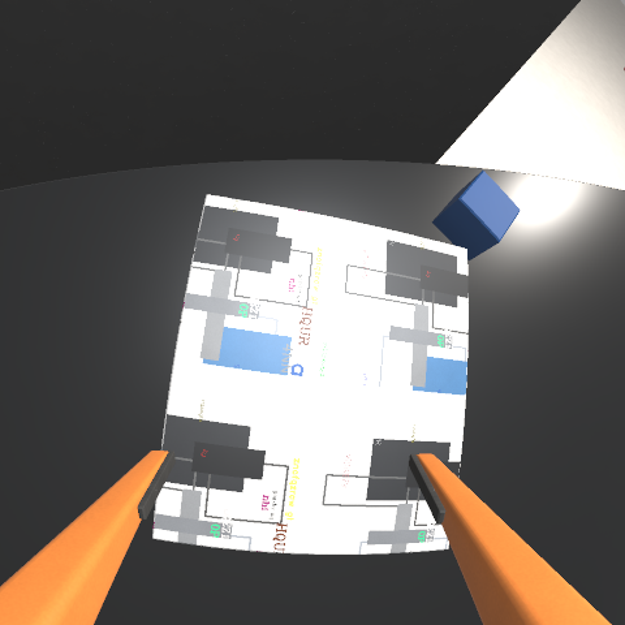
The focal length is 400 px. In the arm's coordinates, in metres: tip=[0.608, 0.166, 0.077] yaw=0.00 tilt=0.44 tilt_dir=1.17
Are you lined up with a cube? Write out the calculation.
Cube: pixel (477, 216)
Where the gripper would land: (264, 441)
Error right in the image ≈ 0.166 m
Error up in the image ≈ 0.163 m
Image right, in the arm's axes = (cos(yaw), sin(yaw)) = (cos(0.00), sin(0.00)) = (1.000, 0.000)
Image up, in the arm's axes = (-sin(yaw), cos(yaw)) = (0.000, 1.000)
Move = error right · image right + error up · image up = 0.166 · (1.000, 0.000) + 0.163 · (0.000, 1.000) = (0.166, 0.163) m
Target = tip + move = (0.608, 0.166) + (0.166, 0.163) = (0.774, 0.329) m
Distance to move = √(0.166² + 0.163²) = 0.233 m
Lined up (within 0.02 m)? 0.233 ≥ 0.02, so no
